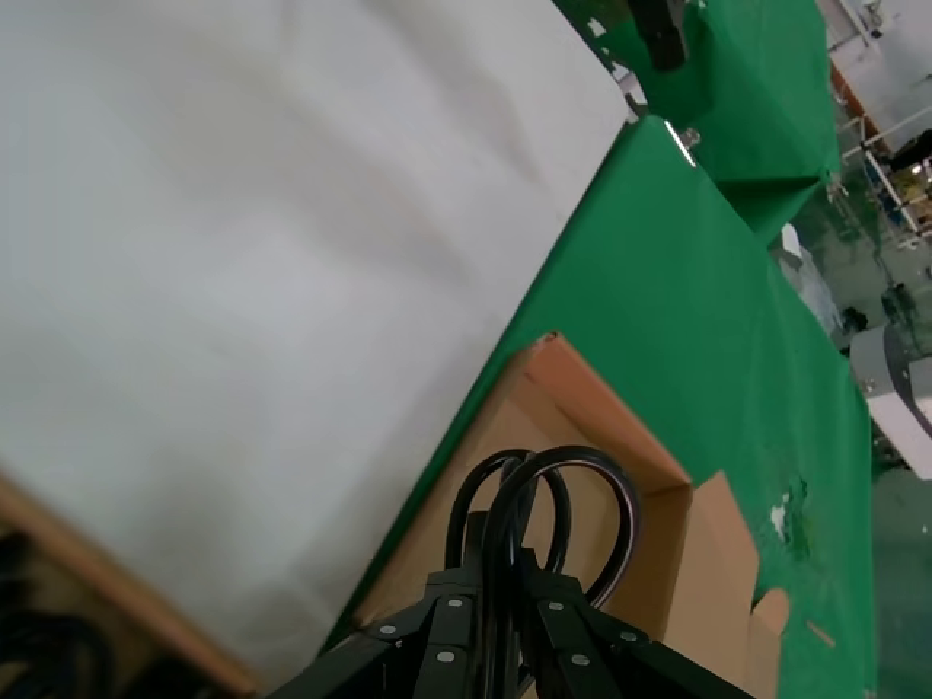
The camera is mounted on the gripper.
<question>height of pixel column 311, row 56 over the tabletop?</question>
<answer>Measured up from the tabletop, pixel column 311, row 56 is at 0 mm.</answer>
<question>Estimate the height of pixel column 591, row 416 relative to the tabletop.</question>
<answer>Measured up from the tabletop, pixel column 591, row 416 is at 16 mm.</answer>
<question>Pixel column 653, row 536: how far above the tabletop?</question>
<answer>Pixel column 653, row 536 is 19 mm above the tabletop.</answer>
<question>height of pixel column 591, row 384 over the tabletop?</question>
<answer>Relative to the tabletop, the height of pixel column 591, row 384 is 39 mm.</answer>
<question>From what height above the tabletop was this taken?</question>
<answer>The camera is 309 mm above the tabletop.</answer>
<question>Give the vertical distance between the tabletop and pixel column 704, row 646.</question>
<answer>Relative to the tabletop, the height of pixel column 704, row 646 is 25 mm.</answer>
